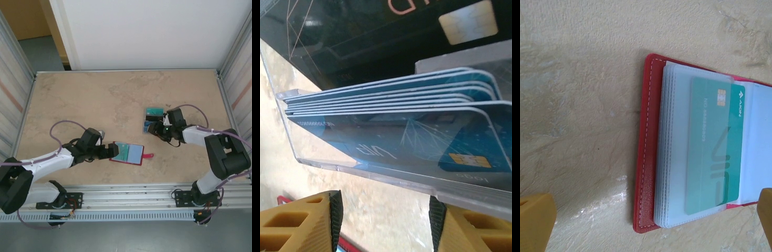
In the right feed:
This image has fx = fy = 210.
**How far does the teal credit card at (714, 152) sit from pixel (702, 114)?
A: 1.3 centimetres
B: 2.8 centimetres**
B

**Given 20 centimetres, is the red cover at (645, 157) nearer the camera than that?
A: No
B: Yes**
B

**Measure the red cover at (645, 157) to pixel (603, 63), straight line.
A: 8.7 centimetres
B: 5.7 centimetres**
B

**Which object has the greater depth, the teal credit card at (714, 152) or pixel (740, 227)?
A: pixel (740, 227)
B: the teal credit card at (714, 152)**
A

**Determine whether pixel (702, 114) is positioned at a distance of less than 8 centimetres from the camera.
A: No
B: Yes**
A

